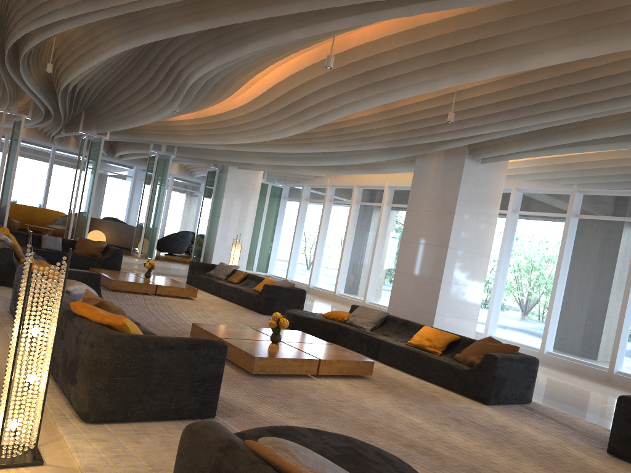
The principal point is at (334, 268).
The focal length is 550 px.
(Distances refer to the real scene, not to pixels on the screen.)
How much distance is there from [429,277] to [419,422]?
17.9 feet

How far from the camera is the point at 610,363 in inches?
385

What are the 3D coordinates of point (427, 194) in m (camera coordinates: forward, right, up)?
(10.47, 1.79, 1.41)

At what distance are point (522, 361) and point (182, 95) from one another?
274 inches

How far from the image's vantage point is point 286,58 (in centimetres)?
799

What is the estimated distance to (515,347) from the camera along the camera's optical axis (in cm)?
669

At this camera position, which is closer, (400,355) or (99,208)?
(400,355)

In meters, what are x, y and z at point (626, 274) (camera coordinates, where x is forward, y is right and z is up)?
(9.98, 5.33, -0.12)

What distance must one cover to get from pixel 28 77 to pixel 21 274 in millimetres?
6134

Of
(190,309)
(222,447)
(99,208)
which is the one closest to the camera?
(222,447)

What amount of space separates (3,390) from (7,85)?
35.4 ft

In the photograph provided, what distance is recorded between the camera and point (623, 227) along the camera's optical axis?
10131 mm

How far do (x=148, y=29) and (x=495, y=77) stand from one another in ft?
14.2

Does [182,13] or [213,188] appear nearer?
[182,13]

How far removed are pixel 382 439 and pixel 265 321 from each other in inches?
213

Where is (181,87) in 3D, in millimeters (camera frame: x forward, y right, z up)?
(9806, -2745, 3248)

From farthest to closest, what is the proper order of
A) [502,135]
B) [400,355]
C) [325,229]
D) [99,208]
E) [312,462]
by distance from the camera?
[99,208]
[325,229]
[502,135]
[400,355]
[312,462]

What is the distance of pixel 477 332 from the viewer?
1226 centimetres

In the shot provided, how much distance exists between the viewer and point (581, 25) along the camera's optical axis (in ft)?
15.5

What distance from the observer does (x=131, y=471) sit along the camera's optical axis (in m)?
2.95

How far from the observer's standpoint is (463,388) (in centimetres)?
639

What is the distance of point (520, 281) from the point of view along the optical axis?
38.3 ft

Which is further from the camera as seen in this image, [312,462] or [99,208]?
[99,208]
